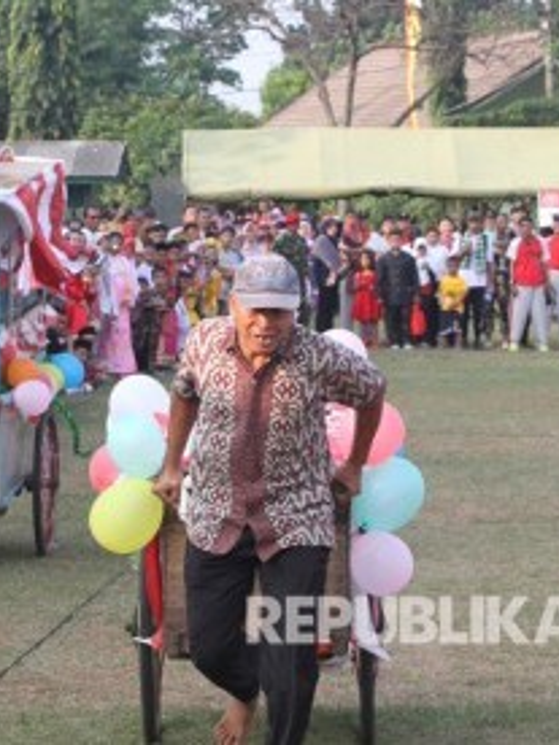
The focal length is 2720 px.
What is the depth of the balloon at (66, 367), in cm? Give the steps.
Edge pixels: (60, 351), (81, 389)
True size ≈ 26.5 cm
Apparent size = √((81 - 60)² + (389 - 351)²) = 43 px
Depth = focal length · true size / apparent size = 2720 · 26.5 / 43 = 1676.3 cm
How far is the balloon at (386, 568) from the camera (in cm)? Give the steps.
Edge pixels: (381, 531), (381, 597)
True size ≈ 23.0 cm
Apparent size = 597 - 531 = 66 px
Depth = focal length · true size / apparent size = 2720 · 23.0 / 66 = 947.9 cm
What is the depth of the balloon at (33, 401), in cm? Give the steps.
Edge pixels: (11, 394), (54, 394)
True size ≈ 24.1 cm
Apparent size = 54 - 11 = 43 px
Depth = focal length · true size / apparent size = 2720 · 24.1 / 43 = 1524.5 cm
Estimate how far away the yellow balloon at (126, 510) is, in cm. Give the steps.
Edge pixels: (126, 476), (126, 555)
True size ≈ 28.1 cm
Apparent size = 555 - 476 = 79 px
Depth = focal length · true size / apparent size = 2720 · 28.1 / 79 = 967.5 cm
